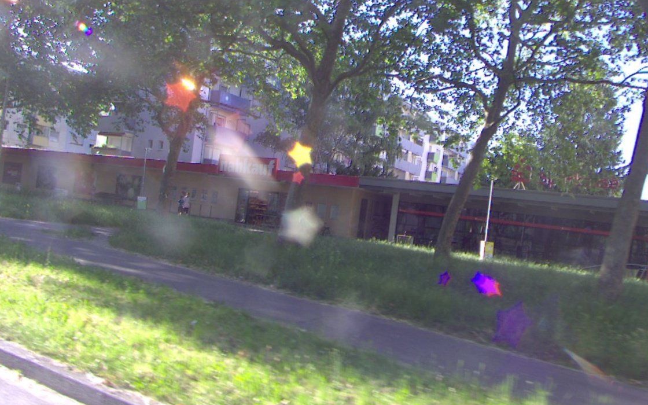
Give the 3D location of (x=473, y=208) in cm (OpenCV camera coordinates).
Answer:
(850, 32, 3185)

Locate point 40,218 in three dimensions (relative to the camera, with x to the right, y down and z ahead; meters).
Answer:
(-9.55, 0.57, 20.18)

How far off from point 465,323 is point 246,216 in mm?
33829

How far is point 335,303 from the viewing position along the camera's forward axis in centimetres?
926

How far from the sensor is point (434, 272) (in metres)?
12.4

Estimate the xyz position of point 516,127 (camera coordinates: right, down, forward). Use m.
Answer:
(8.86, -3.29, 25.75)

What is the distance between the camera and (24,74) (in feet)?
105

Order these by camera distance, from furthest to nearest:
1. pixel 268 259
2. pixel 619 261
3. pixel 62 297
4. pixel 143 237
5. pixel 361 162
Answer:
pixel 361 162 → pixel 143 237 → pixel 268 259 → pixel 619 261 → pixel 62 297

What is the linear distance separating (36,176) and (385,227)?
34163mm

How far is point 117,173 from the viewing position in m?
48.8

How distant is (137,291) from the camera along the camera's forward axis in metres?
7.99

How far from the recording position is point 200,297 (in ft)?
26.5

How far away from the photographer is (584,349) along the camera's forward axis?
6893 mm

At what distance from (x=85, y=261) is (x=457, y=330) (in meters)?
7.12

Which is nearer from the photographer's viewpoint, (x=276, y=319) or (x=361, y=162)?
(x=276, y=319)

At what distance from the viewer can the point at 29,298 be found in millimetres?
6647

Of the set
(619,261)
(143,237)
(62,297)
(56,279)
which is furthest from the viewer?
(143,237)

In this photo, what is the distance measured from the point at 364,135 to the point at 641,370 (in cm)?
4524

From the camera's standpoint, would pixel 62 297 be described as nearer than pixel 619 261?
Yes

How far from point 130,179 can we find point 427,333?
144ft

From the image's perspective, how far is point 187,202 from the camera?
40.5 meters

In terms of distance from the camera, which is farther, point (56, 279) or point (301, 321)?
point (56, 279)

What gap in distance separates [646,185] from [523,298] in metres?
3.44
